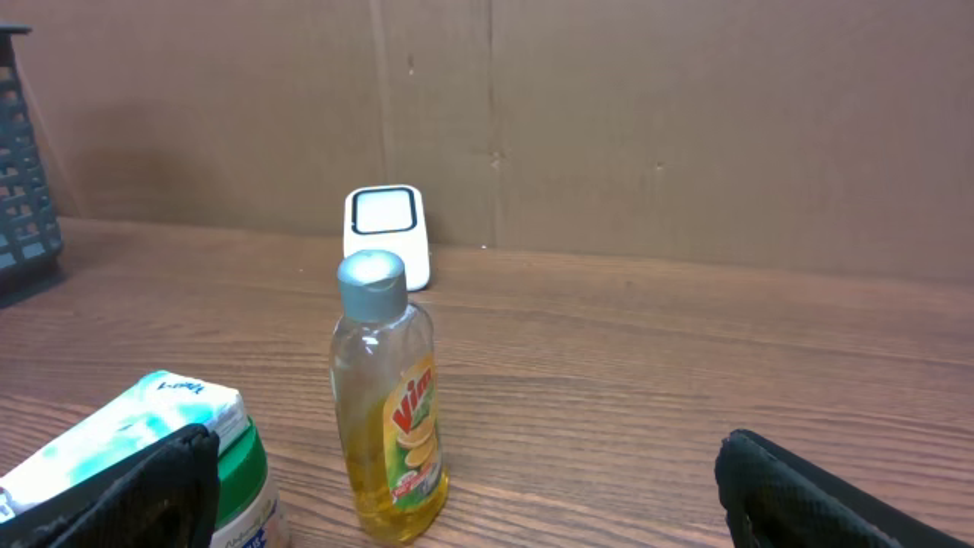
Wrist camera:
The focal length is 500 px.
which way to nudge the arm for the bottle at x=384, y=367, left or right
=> left
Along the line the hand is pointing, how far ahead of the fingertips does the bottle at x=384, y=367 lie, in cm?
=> 12.3 cm
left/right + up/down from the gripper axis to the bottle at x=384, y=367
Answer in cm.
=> left 4.7 cm, down 6.8 cm
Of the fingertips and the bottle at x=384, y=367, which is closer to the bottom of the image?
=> the fingertips
